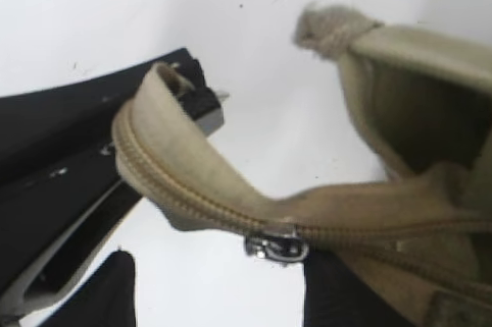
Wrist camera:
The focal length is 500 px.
To line up with the slider near (277, 247), the gripper must shift right.
In gripper coordinates, the offset from the fingertips to the zipper near (202, 197) is 3 millimetres left, 28 millimetres up and 6 millimetres back.
Measured from the camera, the slider near (277, 247) is 106 millimetres away.
